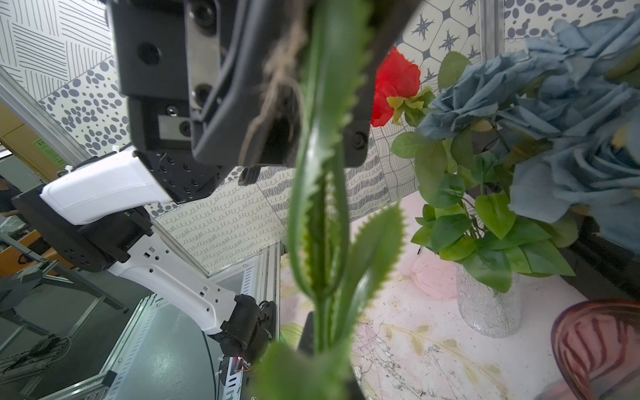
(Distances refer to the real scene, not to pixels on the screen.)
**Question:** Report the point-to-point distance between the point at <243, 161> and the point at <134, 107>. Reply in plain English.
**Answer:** The point at <134, 107> lies at a distance from the point at <243, 161> of about 5cm.

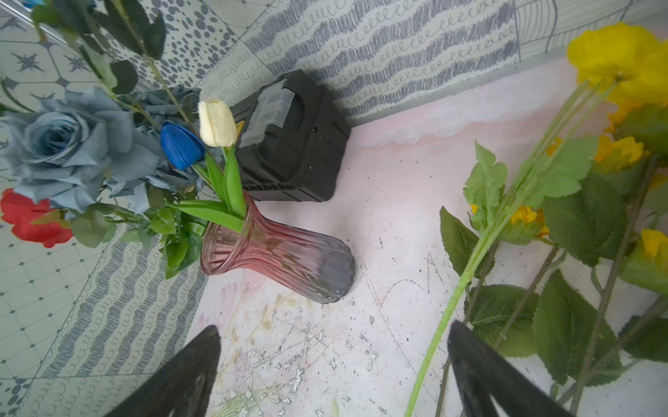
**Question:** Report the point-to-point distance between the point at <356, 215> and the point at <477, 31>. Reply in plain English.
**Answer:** The point at <477, 31> lies at a distance from the point at <356, 215> of about 32cm.

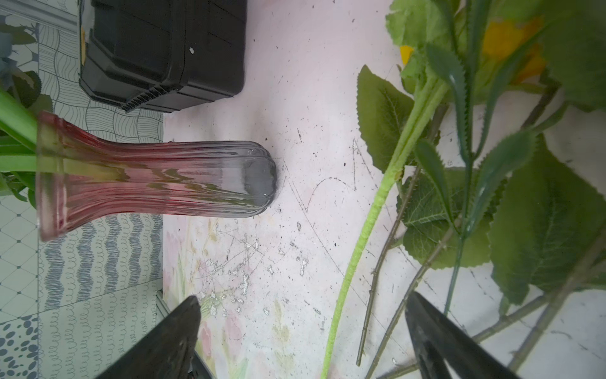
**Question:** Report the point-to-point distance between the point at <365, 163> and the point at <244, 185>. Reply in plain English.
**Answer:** The point at <244, 185> lies at a distance from the point at <365, 163> of about 15cm.

